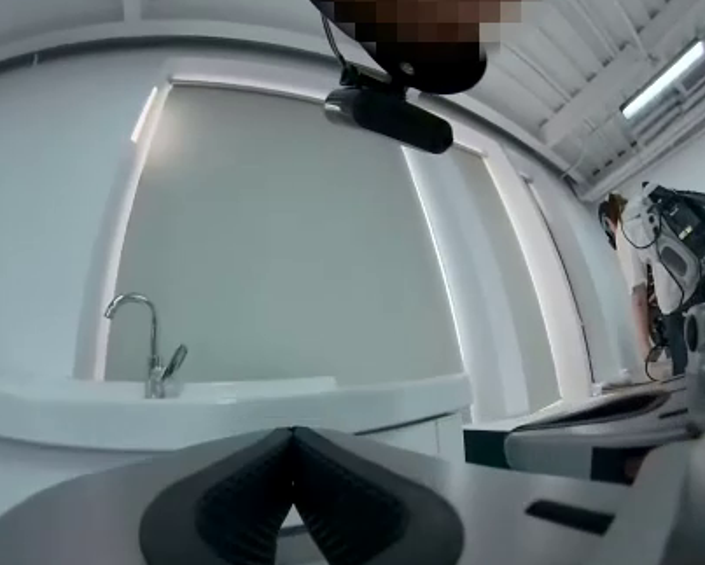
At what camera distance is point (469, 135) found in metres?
2.07

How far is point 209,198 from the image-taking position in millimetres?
979

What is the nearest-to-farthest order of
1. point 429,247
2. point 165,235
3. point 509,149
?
point 165,235, point 429,247, point 509,149

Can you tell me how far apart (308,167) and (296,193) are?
205 mm

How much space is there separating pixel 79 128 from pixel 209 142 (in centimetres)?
60.7

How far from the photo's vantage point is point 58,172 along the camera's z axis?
1.878 feet

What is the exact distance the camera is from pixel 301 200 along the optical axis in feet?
3.86

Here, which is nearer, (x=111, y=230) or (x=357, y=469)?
(x=357, y=469)

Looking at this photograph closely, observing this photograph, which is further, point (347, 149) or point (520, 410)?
point (347, 149)

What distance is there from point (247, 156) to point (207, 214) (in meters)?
0.40

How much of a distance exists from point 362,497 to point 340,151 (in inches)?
62.52

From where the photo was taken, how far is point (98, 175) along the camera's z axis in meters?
0.65

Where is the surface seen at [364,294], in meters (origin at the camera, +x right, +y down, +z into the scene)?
(0.053, 0.051, 1.122)

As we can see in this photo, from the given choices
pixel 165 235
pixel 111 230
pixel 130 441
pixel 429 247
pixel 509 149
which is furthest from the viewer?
pixel 509 149

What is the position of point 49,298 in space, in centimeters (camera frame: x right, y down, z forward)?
(-85.0, 2.6, 44.9)

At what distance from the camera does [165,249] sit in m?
0.82

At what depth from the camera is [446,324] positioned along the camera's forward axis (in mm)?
1271

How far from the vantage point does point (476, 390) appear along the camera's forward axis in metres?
1.16

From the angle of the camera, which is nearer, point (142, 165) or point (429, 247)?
point (142, 165)

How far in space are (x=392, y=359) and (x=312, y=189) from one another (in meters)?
0.85

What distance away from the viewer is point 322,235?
1148 millimetres

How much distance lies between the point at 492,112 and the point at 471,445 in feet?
8.28

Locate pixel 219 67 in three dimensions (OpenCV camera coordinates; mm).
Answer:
(-708, -1311, 1210)
